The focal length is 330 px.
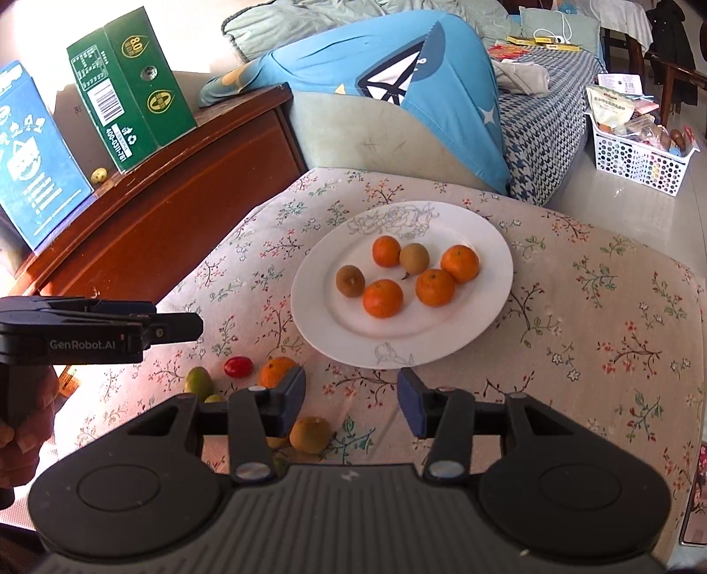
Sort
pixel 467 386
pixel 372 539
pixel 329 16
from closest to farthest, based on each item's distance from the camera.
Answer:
pixel 372 539
pixel 467 386
pixel 329 16

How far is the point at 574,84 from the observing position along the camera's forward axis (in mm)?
649

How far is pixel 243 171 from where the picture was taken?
1.469 feet

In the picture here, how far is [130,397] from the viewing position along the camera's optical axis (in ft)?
0.98

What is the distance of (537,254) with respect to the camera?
0.877 ft

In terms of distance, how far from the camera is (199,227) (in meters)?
0.43

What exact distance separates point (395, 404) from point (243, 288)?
0.23m

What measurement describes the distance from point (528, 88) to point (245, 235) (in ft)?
1.88

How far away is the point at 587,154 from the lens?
901mm

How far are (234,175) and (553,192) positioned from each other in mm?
658

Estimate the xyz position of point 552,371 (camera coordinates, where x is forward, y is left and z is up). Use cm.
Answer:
(19.9, -14.6, -5.4)

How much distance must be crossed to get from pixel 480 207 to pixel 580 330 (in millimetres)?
174

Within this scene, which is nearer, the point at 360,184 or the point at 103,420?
the point at 103,420

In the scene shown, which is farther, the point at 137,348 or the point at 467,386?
the point at 467,386

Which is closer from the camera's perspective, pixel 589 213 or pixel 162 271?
pixel 162 271

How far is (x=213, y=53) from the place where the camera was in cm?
60.5

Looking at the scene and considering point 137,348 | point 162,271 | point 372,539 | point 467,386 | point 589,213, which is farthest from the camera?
point 589,213

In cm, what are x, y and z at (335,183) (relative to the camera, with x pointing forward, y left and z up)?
(45.4, 1.8, 16.2)

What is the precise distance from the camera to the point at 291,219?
1.413 feet

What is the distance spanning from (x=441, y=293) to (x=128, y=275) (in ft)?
1.27

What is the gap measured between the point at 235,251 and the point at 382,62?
0.999 feet

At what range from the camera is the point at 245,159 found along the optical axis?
0.44m

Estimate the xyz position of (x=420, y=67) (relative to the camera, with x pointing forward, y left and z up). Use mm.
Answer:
(279, -76, 242)
